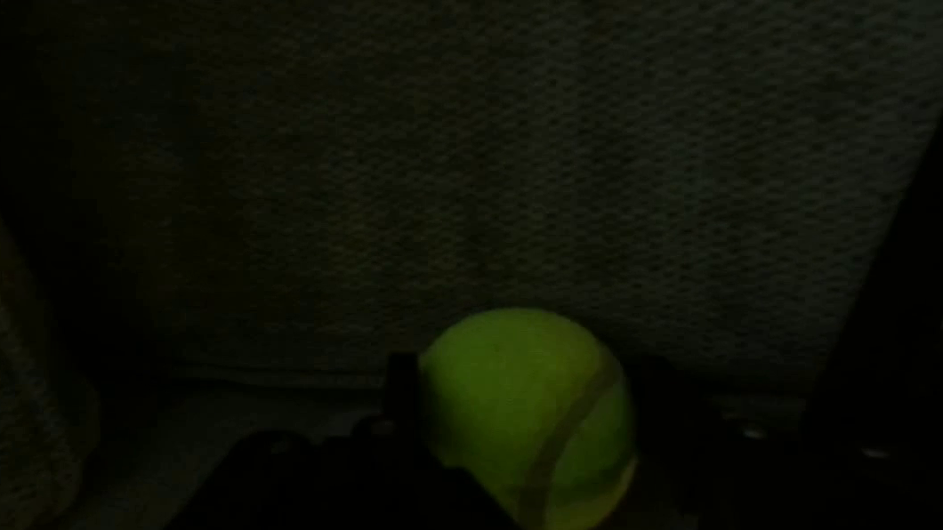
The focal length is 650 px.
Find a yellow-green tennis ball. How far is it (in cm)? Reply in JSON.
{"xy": [527, 407], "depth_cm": 14.6}
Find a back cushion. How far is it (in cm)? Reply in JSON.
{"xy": [290, 176], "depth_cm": 18.2}
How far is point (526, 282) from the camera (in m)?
0.170
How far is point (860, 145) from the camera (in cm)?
13.9
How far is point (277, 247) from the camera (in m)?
0.192
